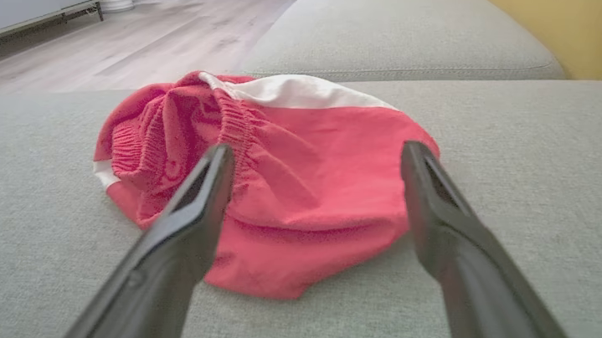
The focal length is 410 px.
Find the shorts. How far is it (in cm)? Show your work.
Pixel: (295, 157)
Endpoints: (217, 286), (295, 75)
Apparent size = √((295 - 217)² + (286 - 75)²) = 225 px
Real size ≈ 13.4 cm
Depth = focal length × real size / apparent size = 410 × 13.4 / 225 = 24.4 cm
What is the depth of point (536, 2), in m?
0.835
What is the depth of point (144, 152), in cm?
25.2
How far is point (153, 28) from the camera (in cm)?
260.9
